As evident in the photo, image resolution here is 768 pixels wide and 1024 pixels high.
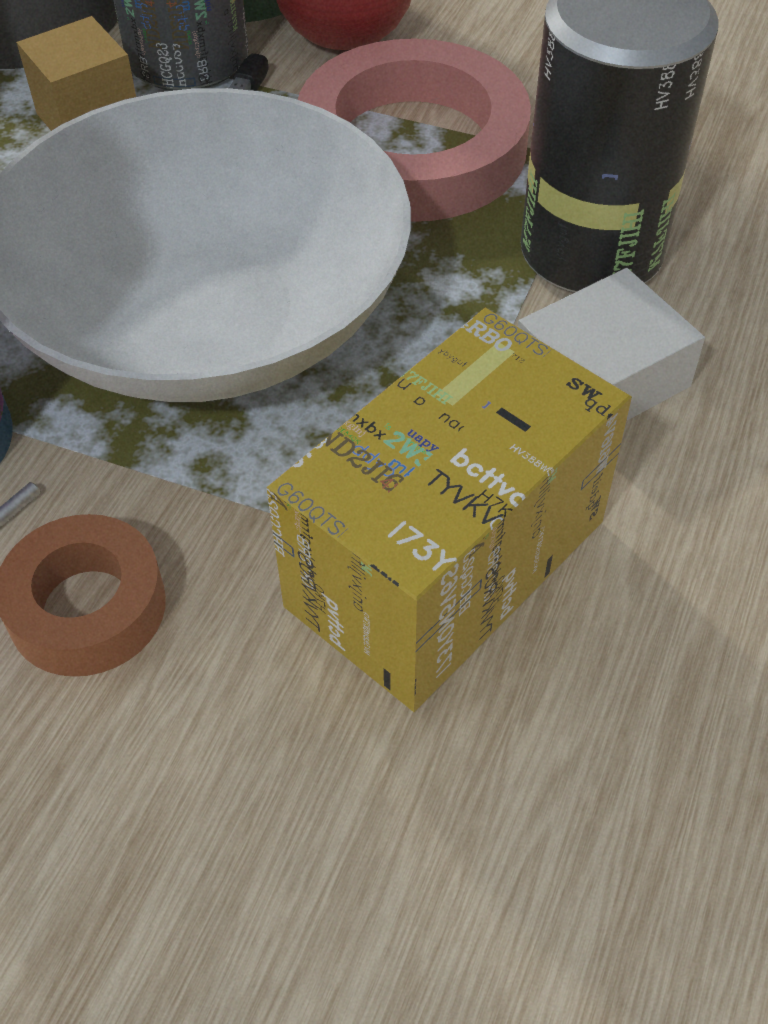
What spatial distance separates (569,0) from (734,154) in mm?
174

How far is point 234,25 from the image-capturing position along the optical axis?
24.36 inches

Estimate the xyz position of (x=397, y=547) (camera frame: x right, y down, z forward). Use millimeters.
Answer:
(4, 11, 370)

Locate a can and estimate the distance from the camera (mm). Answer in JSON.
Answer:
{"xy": [612, 134], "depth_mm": 467}

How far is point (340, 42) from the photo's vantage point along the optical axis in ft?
2.07

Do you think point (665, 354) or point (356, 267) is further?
point (356, 267)

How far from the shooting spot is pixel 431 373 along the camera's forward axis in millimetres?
413

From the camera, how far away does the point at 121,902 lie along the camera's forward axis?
0.38 metres

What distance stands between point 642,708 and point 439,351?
5.63 inches

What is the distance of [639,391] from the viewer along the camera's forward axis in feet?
1.59

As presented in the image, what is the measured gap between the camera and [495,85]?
0.59 metres

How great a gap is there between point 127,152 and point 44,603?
8.81 inches

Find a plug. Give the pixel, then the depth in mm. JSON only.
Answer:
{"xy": [250, 73], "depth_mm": 623}

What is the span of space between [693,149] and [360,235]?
7.52 inches

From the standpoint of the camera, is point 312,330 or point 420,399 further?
point 312,330

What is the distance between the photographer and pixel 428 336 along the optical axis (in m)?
0.53

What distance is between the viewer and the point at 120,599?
1.392 feet

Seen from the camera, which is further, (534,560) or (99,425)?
(99,425)

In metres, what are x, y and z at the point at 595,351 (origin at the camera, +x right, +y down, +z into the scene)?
(0.084, -0.064, 0.479)
